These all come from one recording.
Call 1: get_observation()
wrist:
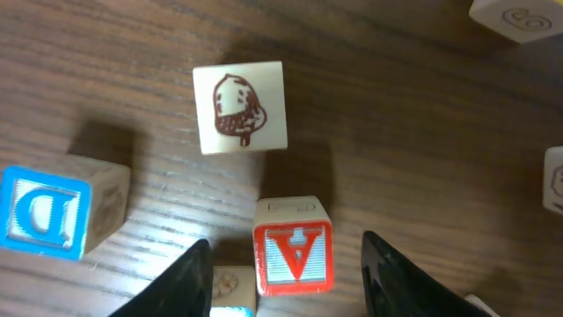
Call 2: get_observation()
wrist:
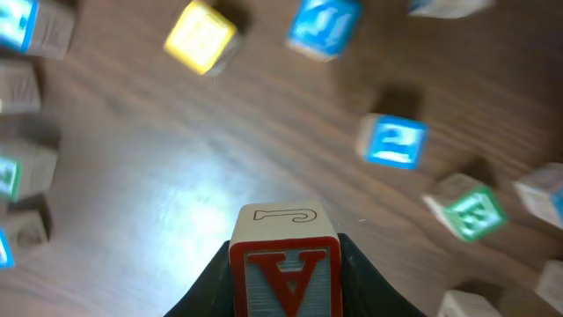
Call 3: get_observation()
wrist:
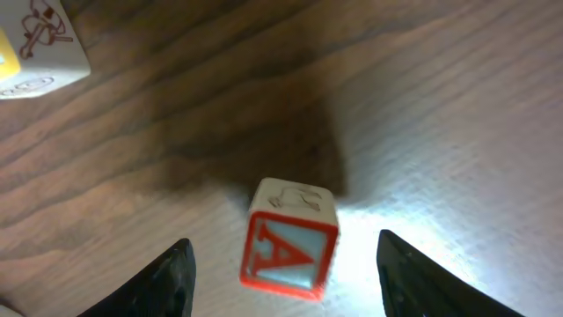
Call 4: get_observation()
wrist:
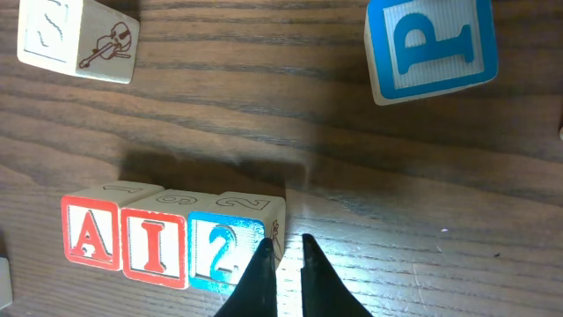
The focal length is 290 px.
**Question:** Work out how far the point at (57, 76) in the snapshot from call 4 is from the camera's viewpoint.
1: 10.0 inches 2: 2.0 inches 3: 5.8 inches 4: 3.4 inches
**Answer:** 3

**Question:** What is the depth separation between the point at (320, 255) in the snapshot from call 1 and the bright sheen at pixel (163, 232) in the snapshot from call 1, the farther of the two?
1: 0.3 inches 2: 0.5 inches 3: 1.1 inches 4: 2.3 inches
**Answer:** 3

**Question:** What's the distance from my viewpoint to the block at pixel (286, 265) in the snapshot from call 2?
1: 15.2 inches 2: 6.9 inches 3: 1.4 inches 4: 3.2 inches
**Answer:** 4

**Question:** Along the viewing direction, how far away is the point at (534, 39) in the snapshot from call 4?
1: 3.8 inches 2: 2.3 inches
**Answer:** 1

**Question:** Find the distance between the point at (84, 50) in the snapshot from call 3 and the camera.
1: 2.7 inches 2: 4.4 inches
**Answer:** 2

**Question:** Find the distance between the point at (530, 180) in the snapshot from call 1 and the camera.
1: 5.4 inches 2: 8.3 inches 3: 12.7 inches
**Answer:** 1

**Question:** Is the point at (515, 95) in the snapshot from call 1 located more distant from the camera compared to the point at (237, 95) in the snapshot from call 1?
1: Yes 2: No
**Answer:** 1

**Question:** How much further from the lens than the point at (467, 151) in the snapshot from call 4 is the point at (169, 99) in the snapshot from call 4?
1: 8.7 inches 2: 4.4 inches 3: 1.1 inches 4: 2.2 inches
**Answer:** 3

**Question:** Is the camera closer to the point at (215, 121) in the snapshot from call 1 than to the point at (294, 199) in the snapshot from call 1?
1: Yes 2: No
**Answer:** 1

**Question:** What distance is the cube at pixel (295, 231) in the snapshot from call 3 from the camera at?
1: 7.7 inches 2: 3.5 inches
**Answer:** 2

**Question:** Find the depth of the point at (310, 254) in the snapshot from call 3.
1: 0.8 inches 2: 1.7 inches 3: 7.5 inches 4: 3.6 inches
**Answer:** 4

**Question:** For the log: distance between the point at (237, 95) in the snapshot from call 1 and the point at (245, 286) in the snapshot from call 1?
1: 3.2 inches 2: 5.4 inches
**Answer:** 1

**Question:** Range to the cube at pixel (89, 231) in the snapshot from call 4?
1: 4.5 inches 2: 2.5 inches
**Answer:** 1

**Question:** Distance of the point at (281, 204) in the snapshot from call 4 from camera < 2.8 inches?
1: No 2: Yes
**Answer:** 1

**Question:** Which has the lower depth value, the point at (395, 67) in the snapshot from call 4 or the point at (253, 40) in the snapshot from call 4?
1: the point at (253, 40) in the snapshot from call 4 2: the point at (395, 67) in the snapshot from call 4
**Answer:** 2

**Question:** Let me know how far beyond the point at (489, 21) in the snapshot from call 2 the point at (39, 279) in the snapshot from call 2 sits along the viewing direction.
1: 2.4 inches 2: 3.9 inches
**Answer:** 1

